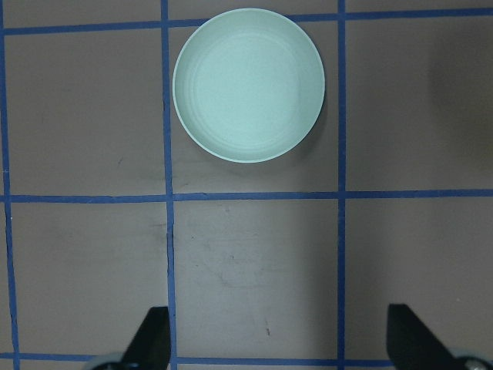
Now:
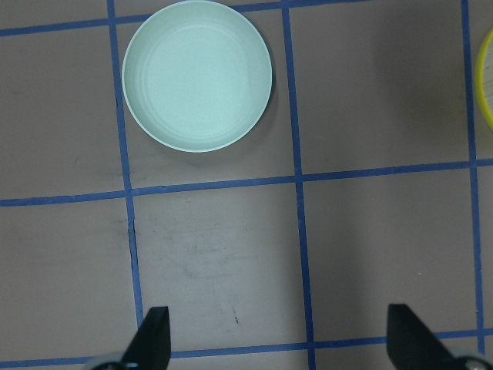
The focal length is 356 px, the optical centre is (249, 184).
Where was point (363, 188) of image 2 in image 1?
[407, 209]
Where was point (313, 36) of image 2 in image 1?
[368, 51]
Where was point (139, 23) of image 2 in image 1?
[193, 28]
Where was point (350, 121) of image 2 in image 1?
[400, 140]
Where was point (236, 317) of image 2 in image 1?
[268, 329]
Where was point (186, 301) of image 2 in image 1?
[220, 309]
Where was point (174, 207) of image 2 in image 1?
[214, 215]
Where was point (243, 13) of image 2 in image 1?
[299, 23]
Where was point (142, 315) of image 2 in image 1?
[175, 319]
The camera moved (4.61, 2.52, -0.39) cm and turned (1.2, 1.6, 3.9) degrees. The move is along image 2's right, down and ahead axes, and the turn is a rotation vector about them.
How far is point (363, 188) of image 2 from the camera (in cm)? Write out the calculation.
In image 1: (407, 209)
Lens distortion: small
Without the rotation = (407, 209) rotated by (-1.2, -1.6, -3.9) degrees = (397, 206)
Shift in x = 397 - 363 = 34 px
Pixels from centre = 397 - 249 = 148 px
Depth = (focal length * move right - pixels from centre * move ahead) / shift = (356 * 4.61 - 148 * (-0.39)) / 34 = (1641.16 - (-57.72)) / 34 = 1698.88 / 34 = 50.0 cm
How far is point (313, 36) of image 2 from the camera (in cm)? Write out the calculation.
In image 1: (368, 51)
Lens distortion: small
Without the rotation = (368, 51) rotated by (-1.2, -1.6, -3.9) degrees = (347, 53)
Shift in x = 347 - 313 = 34 px
Pixels from centre = 347 - 249 = 98 px
Depth = (focal length * move right - pixels from centre * move ahead) / shift = (356 * 4.61 - 98 * (-0.39)) / 34 = (1641.16 - (-38.22)) / 34 = 1679.38 / 34 = 49.4 cm
